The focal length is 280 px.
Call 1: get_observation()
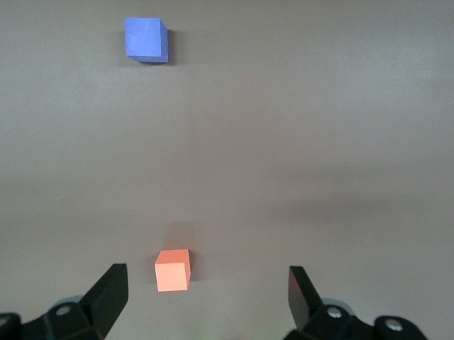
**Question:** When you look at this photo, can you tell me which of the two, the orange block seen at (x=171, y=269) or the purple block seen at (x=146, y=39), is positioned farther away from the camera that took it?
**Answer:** the orange block

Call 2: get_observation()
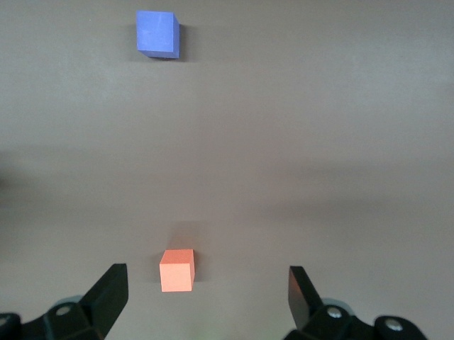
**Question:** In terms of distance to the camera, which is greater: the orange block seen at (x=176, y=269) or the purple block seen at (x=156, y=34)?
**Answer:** the orange block

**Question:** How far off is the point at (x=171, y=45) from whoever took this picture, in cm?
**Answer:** 44cm

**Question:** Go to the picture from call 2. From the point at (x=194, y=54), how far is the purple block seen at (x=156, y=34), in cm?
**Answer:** 8cm

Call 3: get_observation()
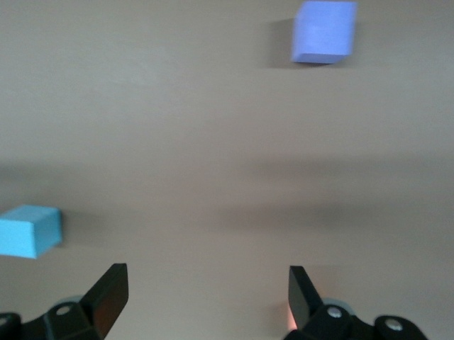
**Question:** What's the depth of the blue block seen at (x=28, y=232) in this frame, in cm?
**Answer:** 41cm

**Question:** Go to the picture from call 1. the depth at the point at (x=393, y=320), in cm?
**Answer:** 10cm

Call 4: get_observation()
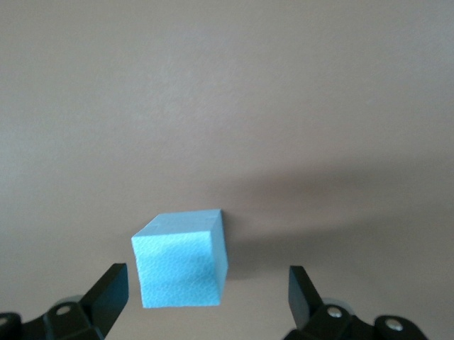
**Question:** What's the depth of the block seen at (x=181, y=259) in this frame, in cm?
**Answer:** 20cm

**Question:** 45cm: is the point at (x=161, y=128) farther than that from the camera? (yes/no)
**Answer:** no

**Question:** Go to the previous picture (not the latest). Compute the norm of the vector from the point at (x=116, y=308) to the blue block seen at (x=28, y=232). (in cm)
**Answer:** 36cm

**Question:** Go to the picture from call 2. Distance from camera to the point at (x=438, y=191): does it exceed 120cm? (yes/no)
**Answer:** no

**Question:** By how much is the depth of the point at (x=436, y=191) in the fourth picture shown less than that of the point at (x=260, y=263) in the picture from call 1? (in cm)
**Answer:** 38cm

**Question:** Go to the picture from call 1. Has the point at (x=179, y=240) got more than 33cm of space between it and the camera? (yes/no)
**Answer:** yes

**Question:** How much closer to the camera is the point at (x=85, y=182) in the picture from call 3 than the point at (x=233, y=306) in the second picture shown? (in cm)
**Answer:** 18cm

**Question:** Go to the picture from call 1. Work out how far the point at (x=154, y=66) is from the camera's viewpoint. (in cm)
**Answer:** 52cm

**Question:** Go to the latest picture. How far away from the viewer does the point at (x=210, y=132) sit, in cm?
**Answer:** 25cm

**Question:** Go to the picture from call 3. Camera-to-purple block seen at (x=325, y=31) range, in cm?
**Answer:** 33cm

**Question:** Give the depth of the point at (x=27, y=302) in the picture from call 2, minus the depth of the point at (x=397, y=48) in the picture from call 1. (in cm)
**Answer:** 9cm

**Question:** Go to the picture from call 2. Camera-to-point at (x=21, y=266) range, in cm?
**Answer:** 59cm

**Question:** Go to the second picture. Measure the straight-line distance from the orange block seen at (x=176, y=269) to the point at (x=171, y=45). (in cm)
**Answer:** 41cm

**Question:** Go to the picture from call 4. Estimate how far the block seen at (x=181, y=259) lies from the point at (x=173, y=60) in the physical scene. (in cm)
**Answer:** 17cm

